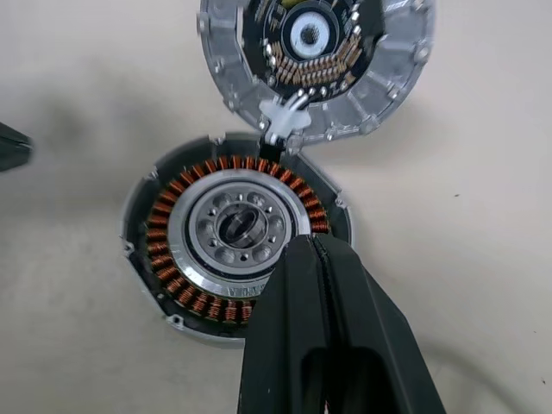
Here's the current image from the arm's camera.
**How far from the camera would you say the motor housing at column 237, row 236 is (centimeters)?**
Around 13.9 cm.

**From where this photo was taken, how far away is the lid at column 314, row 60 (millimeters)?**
It's about 139 mm away.

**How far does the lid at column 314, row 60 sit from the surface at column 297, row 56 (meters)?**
~0.007 m

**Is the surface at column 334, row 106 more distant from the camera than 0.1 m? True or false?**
True

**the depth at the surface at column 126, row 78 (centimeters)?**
Close to 19.8 cm.

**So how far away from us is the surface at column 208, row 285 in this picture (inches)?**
Estimated at 5.0 in.

